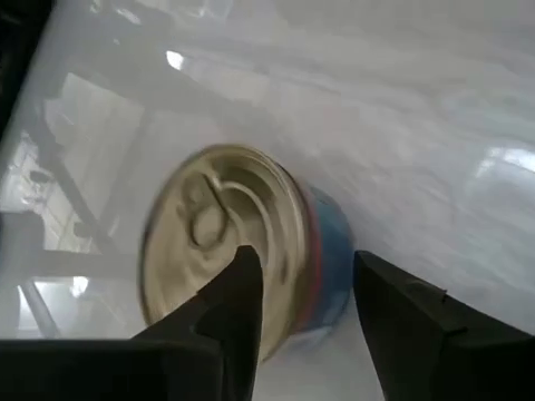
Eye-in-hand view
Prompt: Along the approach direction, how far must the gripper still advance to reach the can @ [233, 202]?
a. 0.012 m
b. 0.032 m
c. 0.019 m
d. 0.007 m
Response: b

